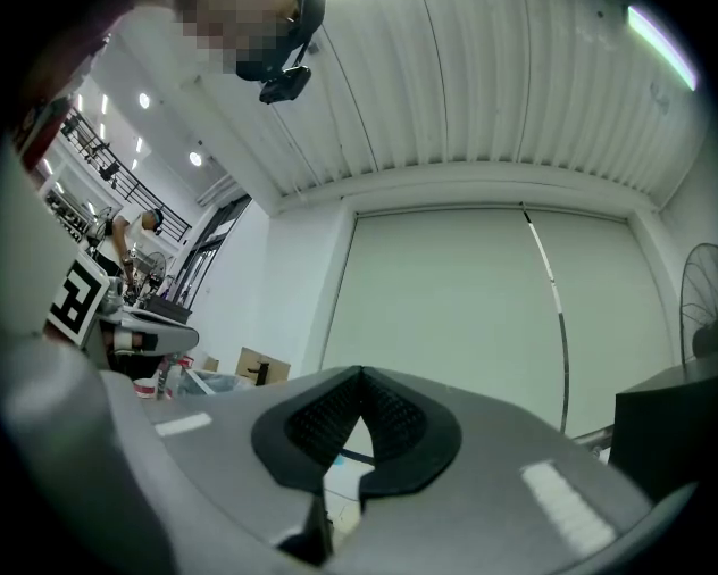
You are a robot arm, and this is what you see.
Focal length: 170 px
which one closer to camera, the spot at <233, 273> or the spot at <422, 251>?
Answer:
The spot at <422, 251>
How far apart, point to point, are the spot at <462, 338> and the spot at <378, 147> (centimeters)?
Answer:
178 centimetres
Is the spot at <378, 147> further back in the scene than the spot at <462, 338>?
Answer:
Yes
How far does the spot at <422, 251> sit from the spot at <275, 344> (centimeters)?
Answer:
138 centimetres
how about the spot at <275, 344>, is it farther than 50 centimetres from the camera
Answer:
Yes
